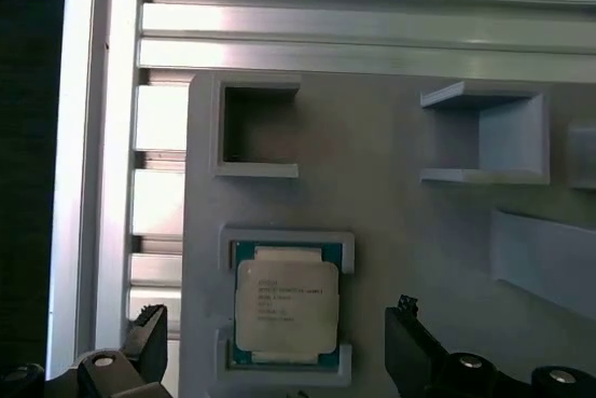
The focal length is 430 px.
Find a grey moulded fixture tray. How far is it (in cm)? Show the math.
Position in the image: (508, 125)
Endpoints: (441, 132), (549, 132)
Size in pixels = 549 − 441 = 108 px
Physical size ≈ 4.6 cm
Distance = focal length × physical size / size in pixels = 430 × 4.6 / 108 = 18.3 cm
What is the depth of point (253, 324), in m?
0.18
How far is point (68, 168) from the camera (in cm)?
20.2
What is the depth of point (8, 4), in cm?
105.5
